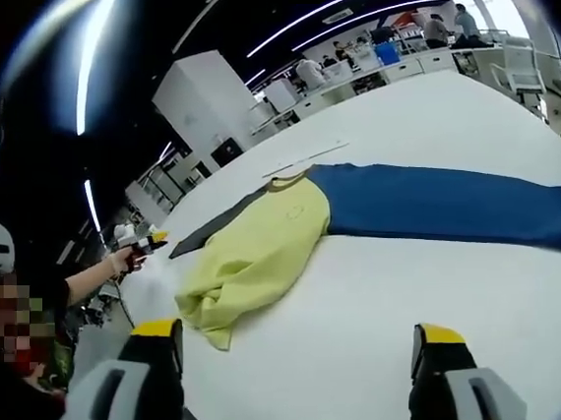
For this image, determine the depth of the spot at pixel column 310, row 290. [cm] Answer in a sentence.
The camera is 20.6 centimetres from the spot at pixel column 310, row 290.
For this image, determine the depth of the spot at pixel column 461, row 234. [cm] Answer in a sentence.
The camera is 13.5 centimetres from the spot at pixel column 461, row 234.
For this image, determine the depth of the spot at pixel column 196, row 329. [cm] Answer in a sentence.
The camera is 27.2 centimetres from the spot at pixel column 196, row 329.
For this image, determine the depth of the spot at pixel column 467, row 252. [cm] Answer in a sentence.
The camera is 12.0 centimetres from the spot at pixel column 467, row 252.
For this image, determine the depth of the spot at pixel column 329, row 93. [cm] Answer in a sentence.
The camera is 226.7 centimetres from the spot at pixel column 329, row 93.
For this image, determine the depth of the spot at pixel column 355, row 87. [cm] Answer in a sentence.
The camera is 374.0 centimetres from the spot at pixel column 355, row 87.
depth from camera for the spot at pixel column 278, row 266
[cm] Tell me briefly.
Roughly 24.4 centimetres.
What distance separates the spot at pixel column 461, row 234 from the spot at pixel column 278, row 266 (cm)? Tell me briefly.
20.6 centimetres or so.
